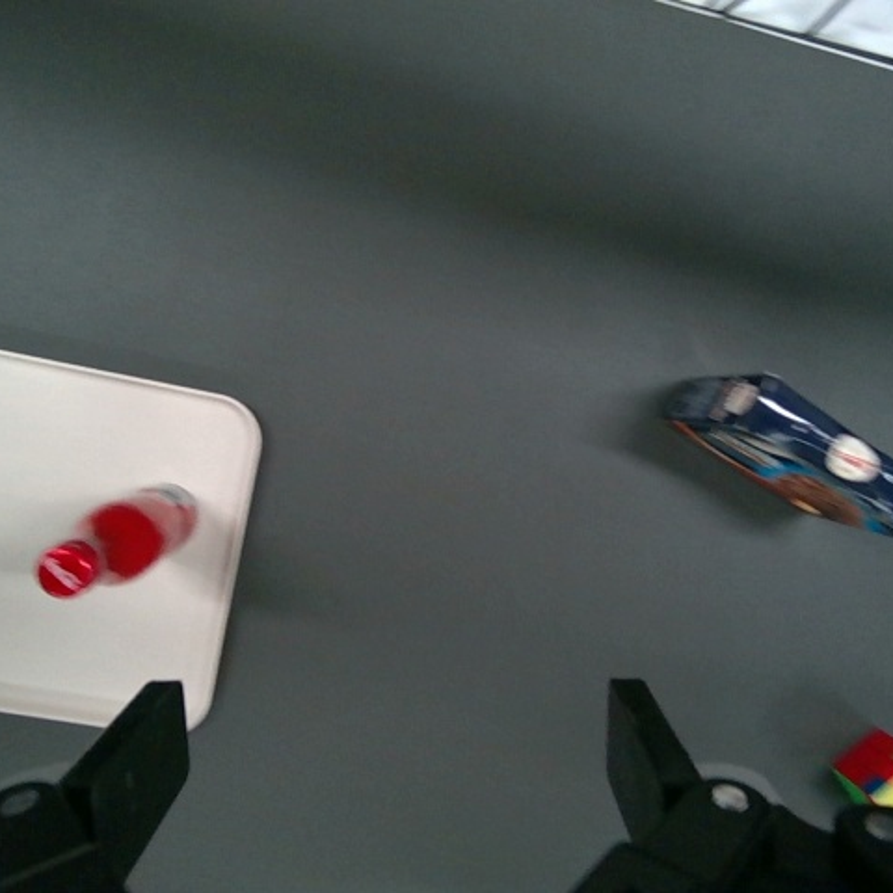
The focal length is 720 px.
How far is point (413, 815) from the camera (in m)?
0.589
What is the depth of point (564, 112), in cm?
56.7
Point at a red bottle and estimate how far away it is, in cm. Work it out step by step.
Pixel: (125, 534)
Edges: (103, 505), (130, 578)
Size in the image = √((130 − 103)² + (578 − 505)²) = 78 px
Physical size ≈ 4.8 cm
Distance = focal length × physical size ÷ size in the image = 720 × 4.8 ÷ 78 = 44.3 cm
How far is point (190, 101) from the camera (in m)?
0.535
